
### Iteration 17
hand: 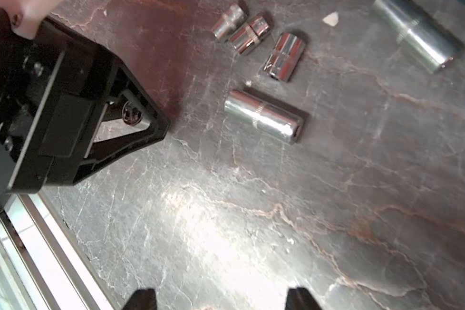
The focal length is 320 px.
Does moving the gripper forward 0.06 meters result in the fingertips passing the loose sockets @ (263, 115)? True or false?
false
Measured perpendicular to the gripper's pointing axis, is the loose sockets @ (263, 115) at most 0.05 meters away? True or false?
true

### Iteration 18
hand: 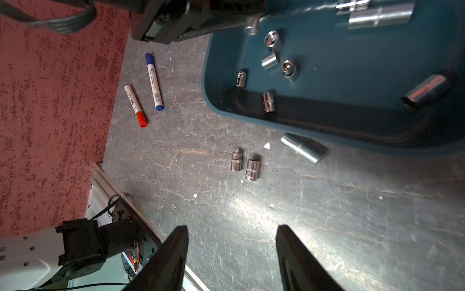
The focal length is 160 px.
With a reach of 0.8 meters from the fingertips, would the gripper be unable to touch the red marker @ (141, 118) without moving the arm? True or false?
false
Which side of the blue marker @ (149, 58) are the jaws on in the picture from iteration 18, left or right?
right
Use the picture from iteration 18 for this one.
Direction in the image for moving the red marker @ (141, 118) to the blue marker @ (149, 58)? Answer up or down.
up
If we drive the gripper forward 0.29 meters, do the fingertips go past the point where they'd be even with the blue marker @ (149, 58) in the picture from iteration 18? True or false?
false
